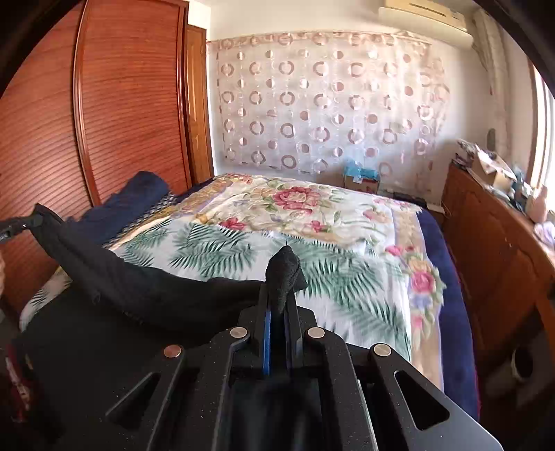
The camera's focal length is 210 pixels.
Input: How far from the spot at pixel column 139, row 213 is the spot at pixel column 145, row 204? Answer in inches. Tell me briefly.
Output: I get 1.0 inches.
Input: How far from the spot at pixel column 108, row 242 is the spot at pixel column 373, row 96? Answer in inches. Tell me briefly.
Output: roughly 80.3 inches
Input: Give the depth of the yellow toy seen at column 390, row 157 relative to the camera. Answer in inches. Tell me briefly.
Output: I don't see a yellow toy.
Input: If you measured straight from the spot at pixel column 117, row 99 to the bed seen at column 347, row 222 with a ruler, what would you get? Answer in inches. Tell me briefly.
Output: Around 49.5 inches, point to point.
